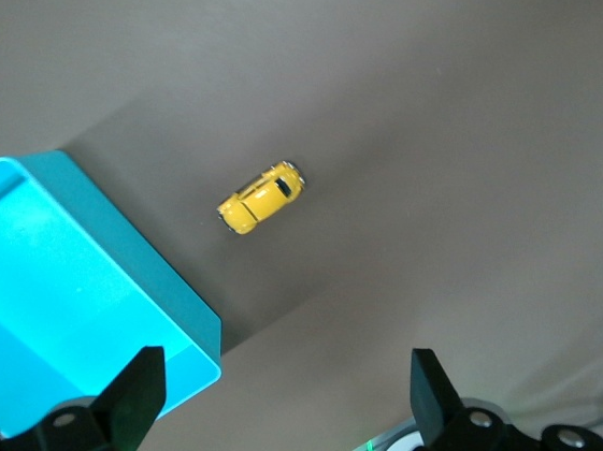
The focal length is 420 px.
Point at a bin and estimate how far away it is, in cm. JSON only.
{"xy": [168, 277], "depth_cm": 51.0}
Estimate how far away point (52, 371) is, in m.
0.553
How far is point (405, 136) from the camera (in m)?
0.520
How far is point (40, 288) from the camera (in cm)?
52.4
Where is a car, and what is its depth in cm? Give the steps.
Position in the image: (262, 199)
Edge pixels: (226, 224), (299, 171)
Size in the image = √((299 - 226)² + (224 - 171)²) = 90 px
Physical size ≈ 10.7 cm
Distance = focal length × physical size / size in the image = 420 × 10.7 / 90 = 49.9 cm
